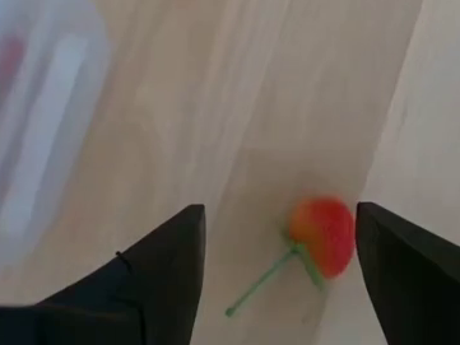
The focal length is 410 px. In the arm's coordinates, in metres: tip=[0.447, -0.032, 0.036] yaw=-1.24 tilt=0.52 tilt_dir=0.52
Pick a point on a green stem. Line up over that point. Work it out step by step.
Green stem: at (263, 279)
Where the gripper would land: (280, 217)
Offset right in the image ≈ -0.006 m
Offset up in the image ≈ -0.022 m
Image right, in the arm's axes = (cos(yaw), sin(yaw)) = (cos(-1.24), sin(-1.24)) = (0.325, -0.946)
Image up, in the arm's axes = (-sin(yaw), cos(yaw)) = (0.946, 0.325)
Move = offset right × image right + offset up × image up = -0.006 × (0.325, -0.946) + (-0.022) × (0.946, 0.325) = (-0.023, -0.001) m
New position = tip + move = (0.447, -0.032) + (-0.023, -0.001) = (0.424, -0.033) m
Distance to move = √((-0.023)² + (-0.001)²) = 0.023 m
Lined up to begin with (within 0.02 m)? 0.023 ≥ 0.02, so no
